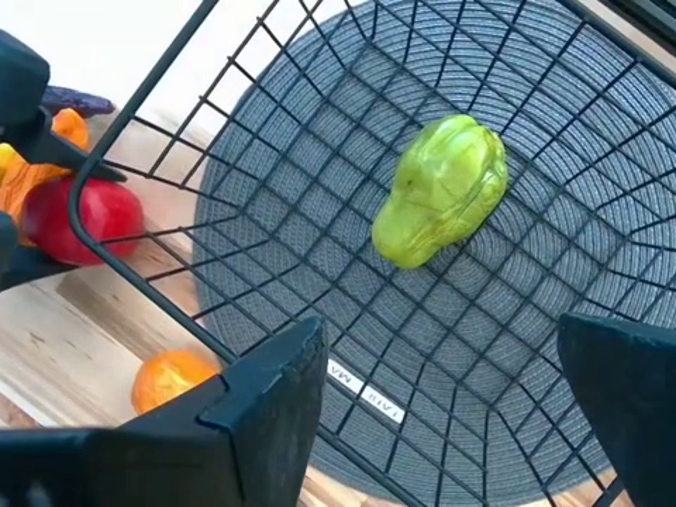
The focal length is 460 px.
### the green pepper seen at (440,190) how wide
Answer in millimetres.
65 mm

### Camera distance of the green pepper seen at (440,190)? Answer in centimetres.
26.9 cm

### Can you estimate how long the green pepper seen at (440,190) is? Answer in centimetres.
10.0 cm

